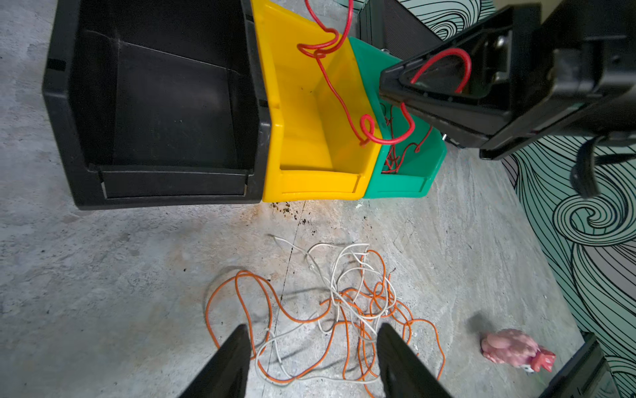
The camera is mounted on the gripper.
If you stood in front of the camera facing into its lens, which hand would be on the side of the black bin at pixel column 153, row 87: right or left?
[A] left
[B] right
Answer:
[B]
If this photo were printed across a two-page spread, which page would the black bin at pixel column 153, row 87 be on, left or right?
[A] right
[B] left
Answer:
[B]
